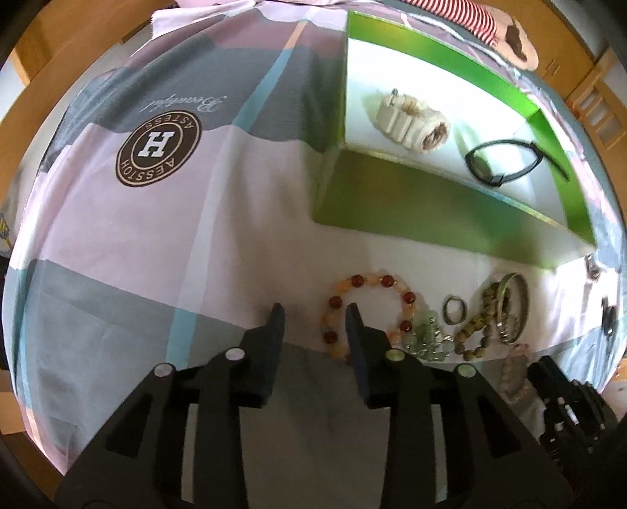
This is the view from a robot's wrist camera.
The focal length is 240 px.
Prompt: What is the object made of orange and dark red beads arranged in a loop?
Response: A beaded bracelet.

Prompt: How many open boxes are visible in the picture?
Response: There is one open box in the picture.

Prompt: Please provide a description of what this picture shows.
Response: Black gripper fingers extend over a table covered with a pink, grey and blue cloth, on which bracelets and other small accessories lie beside an open green box with a white interior that holds a cream-coloured item and a black band.

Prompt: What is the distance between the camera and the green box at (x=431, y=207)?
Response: About 4.3 in.

